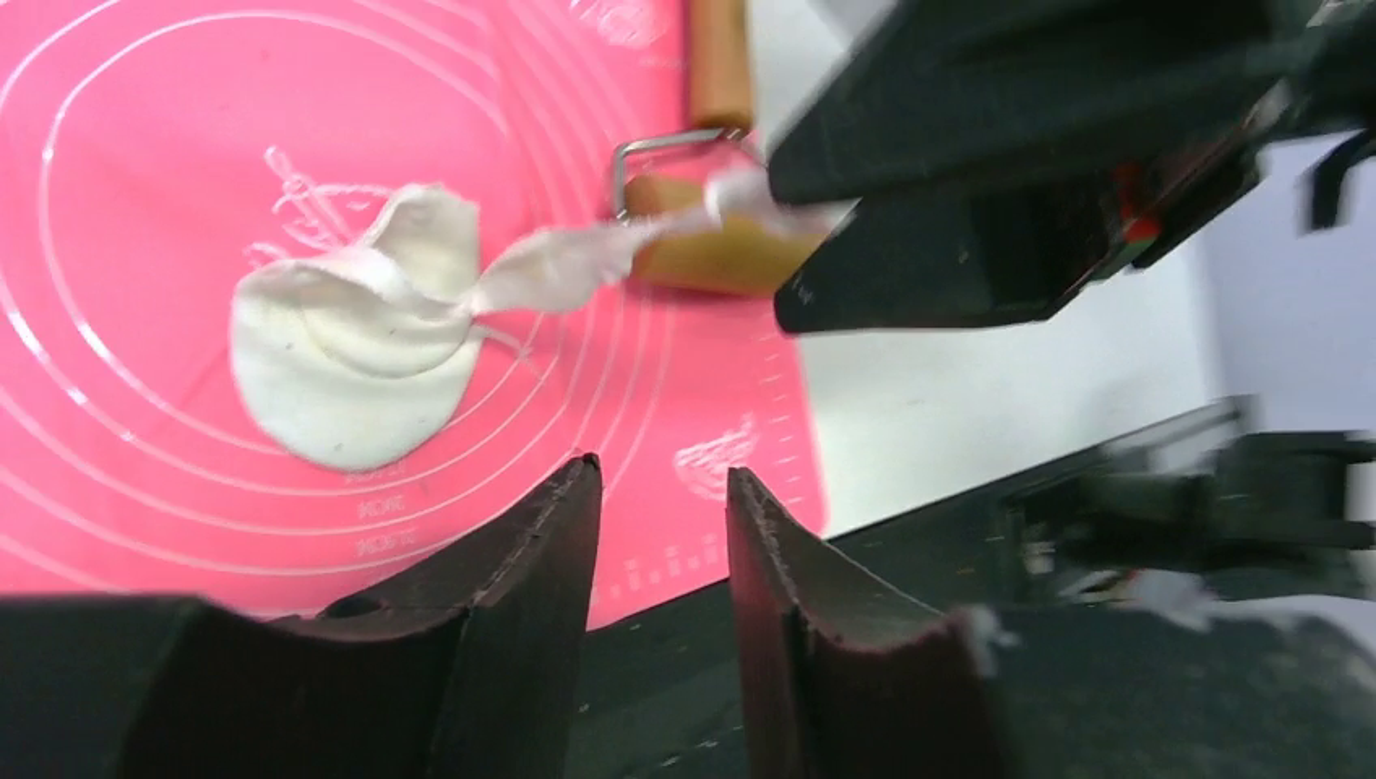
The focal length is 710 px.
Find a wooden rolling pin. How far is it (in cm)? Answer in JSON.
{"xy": [737, 260], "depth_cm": 27.9}
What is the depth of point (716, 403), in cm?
31.2
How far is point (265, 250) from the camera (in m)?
0.215
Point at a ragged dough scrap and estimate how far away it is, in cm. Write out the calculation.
Pixel: (356, 348)
Opposite edges: (332, 256), (432, 434)
Apparent span = √((432 − 332)² + (434 − 256)²) = 204 px
Real span ≈ 6.4 cm
Distance from the camera = focal length × real span ÷ apparent span = 710 × 6.4 ÷ 204 = 22.3 cm
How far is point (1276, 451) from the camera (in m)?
0.374
